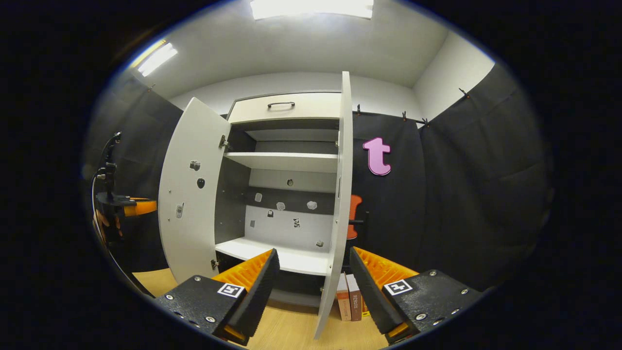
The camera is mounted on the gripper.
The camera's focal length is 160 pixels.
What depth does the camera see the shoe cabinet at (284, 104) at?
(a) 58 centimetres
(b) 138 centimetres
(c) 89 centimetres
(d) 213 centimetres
a
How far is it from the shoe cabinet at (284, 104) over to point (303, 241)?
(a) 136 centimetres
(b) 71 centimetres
b
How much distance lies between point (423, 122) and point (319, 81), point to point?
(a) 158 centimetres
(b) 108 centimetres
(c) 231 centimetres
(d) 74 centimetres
a
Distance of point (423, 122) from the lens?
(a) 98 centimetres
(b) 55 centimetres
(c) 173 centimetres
a
